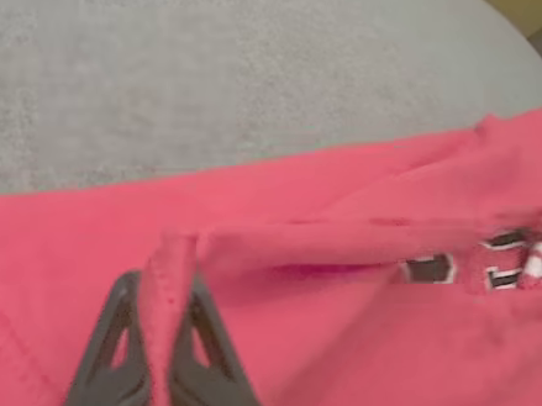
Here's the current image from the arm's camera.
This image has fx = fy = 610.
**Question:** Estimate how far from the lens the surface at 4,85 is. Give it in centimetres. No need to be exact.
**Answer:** I'd estimate 15 cm.

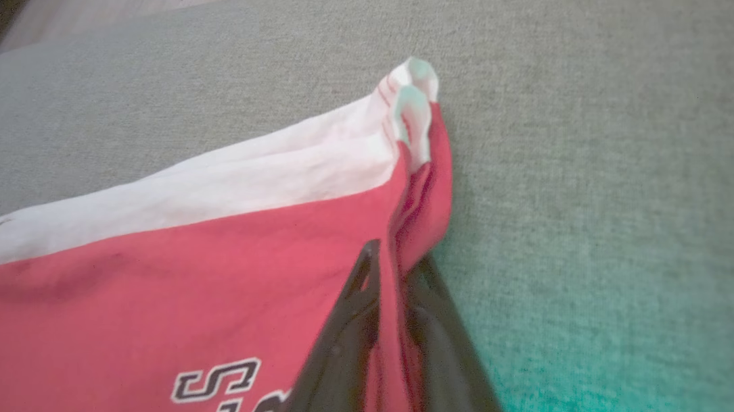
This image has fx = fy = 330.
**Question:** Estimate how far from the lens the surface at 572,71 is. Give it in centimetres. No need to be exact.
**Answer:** I'd estimate 10 cm.

